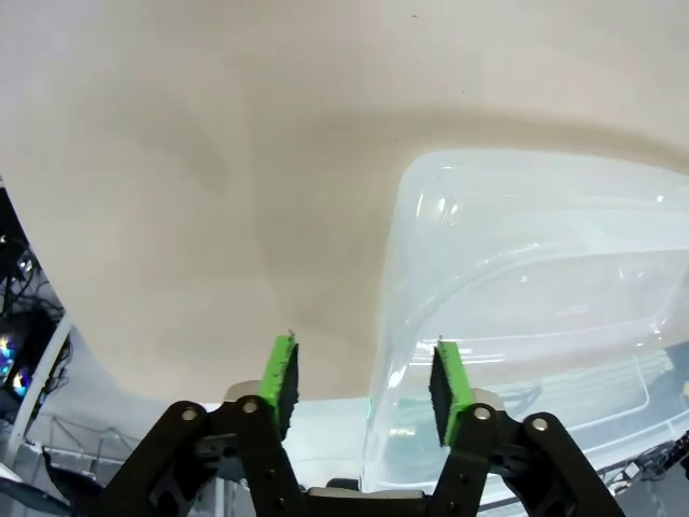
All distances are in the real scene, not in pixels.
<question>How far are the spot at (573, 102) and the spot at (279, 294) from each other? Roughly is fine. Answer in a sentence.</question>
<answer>Taking depth into account, the spot at (573, 102) and the spot at (279, 294) are 19 cm apart.</answer>
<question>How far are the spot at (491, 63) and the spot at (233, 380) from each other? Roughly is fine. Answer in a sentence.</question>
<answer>Taking depth into account, the spot at (491, 63) and the spot at (233, 380) are 27 cm apart.</answer>
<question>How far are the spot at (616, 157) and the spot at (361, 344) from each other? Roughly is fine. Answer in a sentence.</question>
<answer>Taking depth into account, the spot at (616, 157) and the spot at (361, 344) are 20 cm apart.</answer>
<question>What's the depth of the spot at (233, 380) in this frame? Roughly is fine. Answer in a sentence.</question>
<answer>In camera coordinates, the spot at (233, 380) has a depth of 28 cm.</answer>
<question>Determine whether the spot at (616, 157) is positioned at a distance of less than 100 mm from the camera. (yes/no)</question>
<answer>no</answer>
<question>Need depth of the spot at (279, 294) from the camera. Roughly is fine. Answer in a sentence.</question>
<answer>Seen from the camera, the spot at (279, 294) lies at a depth of 23 cm.</answer>
